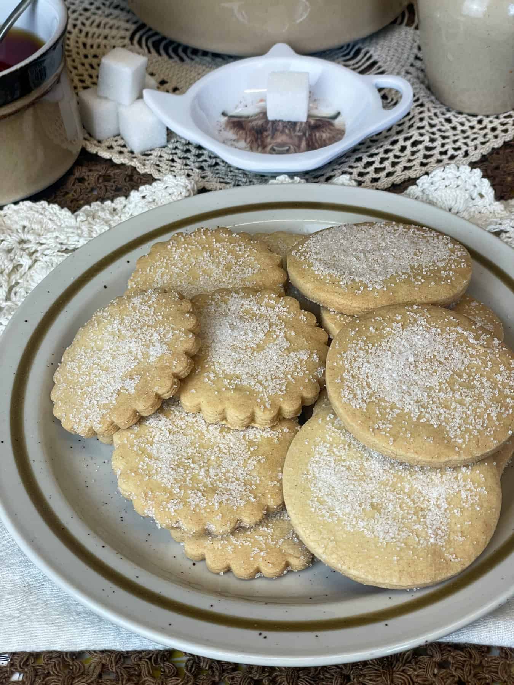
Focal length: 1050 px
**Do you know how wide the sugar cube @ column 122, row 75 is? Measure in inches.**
approximately 0.8 inches

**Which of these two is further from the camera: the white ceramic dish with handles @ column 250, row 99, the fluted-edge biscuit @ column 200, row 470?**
the white ceramic dish with handles

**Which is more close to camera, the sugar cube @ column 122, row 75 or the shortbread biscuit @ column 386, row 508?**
the shortbread biscuit

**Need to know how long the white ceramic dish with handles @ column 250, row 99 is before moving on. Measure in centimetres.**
approximately 11.3 centimetres

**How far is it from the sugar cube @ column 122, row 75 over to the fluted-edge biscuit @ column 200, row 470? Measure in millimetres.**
approximately 194 millimetres

